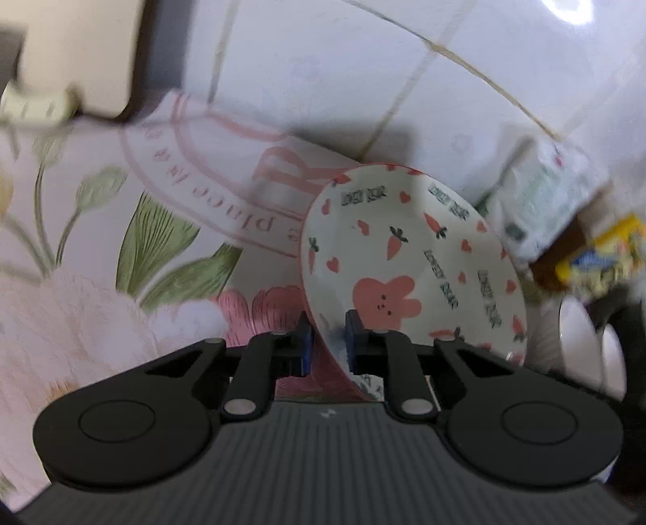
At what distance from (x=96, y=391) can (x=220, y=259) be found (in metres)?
0.123

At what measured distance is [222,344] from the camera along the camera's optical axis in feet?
0.299

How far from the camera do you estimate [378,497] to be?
36mm

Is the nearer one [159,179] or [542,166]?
[159,179]

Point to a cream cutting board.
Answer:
(80, 44)

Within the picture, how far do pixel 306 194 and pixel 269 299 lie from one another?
88 mm

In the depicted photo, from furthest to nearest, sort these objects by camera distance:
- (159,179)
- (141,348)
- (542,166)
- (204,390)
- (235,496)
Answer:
1. (542,166)
2. (159,179)
3. (141,348)
4. (204,390)
5. (235,496)

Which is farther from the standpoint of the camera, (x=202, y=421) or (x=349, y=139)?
(x=349, y=139)

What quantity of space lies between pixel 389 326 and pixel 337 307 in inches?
1.57

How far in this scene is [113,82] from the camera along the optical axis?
0.508 feet

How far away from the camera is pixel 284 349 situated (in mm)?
100

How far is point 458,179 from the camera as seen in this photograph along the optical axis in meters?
0.274

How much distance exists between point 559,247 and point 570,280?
0.145ft

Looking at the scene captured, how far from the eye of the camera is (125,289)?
0.140m

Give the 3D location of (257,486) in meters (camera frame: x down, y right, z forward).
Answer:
(0.040, -0.012, 0.038)

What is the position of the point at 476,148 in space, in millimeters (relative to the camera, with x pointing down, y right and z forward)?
(-93, 139, 242)

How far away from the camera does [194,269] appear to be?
0.163m

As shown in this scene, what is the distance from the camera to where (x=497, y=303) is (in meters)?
0.223
